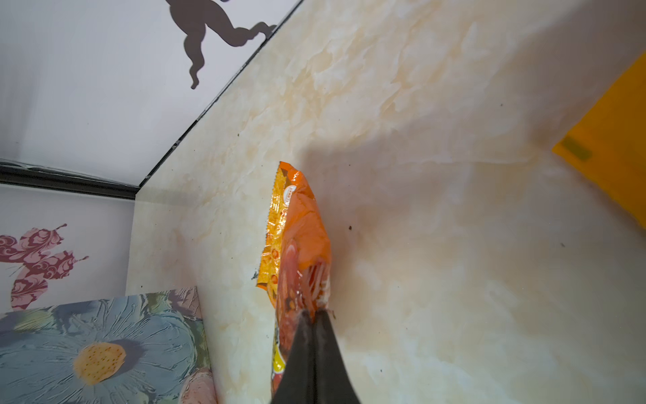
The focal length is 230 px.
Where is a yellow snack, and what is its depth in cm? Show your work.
Pixel: (99, 359)
Endpoints: (91, 344), (108, 377)
Span in pixels = √((108 − 91)² + (377 − 344)²) = 37 px
Actual span ≈ 3.5 cm
Distance = focal length × actual span ÷ span in pixels = 230 × 3.5 ÷ 37 = 21.8 cm
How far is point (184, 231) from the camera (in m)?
0.406
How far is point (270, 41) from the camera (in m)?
0.325
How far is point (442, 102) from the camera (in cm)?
16.1
